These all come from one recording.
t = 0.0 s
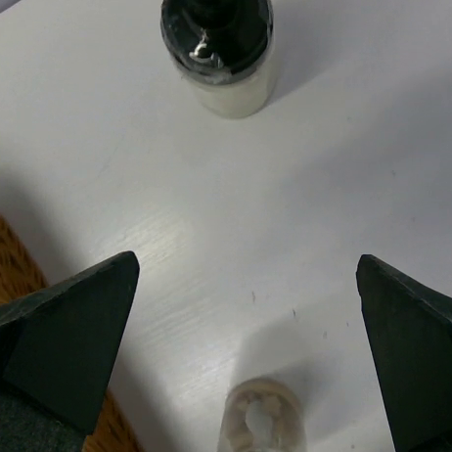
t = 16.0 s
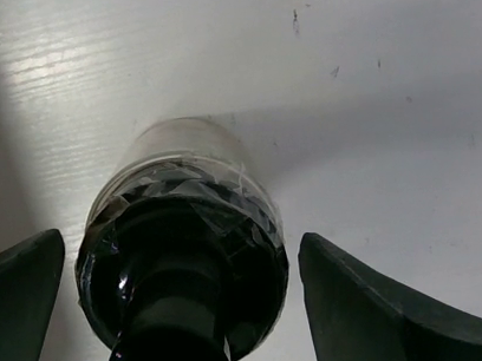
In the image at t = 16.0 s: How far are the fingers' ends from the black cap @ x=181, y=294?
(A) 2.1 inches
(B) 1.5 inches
A
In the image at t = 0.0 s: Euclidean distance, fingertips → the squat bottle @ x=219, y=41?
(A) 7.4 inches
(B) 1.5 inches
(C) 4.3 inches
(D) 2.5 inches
C
